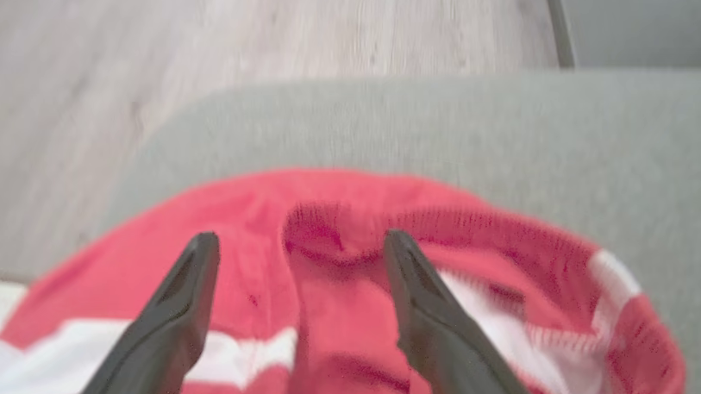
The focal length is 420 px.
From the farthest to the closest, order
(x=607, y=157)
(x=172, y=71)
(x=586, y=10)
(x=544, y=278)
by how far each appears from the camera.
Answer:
(x=172, y=71) > (x=586, y=10) > (x=607, y=157) > (x=544, y=278)

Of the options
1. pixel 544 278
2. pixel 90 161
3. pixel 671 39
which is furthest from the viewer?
pixel 90 161

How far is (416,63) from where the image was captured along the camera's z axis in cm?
85.9

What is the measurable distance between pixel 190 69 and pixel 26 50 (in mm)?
576

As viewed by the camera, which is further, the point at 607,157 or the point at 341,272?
the point at 607,157

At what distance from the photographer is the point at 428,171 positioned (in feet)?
0.822

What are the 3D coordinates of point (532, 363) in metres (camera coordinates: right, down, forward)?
(0.076, 0.070, 0.183)

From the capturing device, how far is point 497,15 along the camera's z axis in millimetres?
906

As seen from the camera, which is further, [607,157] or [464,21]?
[464,21]

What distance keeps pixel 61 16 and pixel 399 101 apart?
52.21 inches

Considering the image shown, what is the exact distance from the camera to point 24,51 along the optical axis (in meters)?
1.083

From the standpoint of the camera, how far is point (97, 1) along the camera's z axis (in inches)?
46.06

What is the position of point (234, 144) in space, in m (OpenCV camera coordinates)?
(-0.081, -0.037, 0.288)

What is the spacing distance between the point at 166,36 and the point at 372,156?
0.968 m

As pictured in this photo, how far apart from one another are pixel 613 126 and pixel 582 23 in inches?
22.42

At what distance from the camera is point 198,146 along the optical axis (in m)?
0.288

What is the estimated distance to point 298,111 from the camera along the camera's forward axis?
0.295 meters

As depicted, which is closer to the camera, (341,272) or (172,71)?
(341,272)

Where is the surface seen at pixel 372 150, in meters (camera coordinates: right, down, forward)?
(0.013, -0.029, 0.267)

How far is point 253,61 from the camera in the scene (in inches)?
36.60

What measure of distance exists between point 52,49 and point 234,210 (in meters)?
1.204

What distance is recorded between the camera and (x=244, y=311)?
18.9 centimetres

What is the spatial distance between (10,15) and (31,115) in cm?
51.8
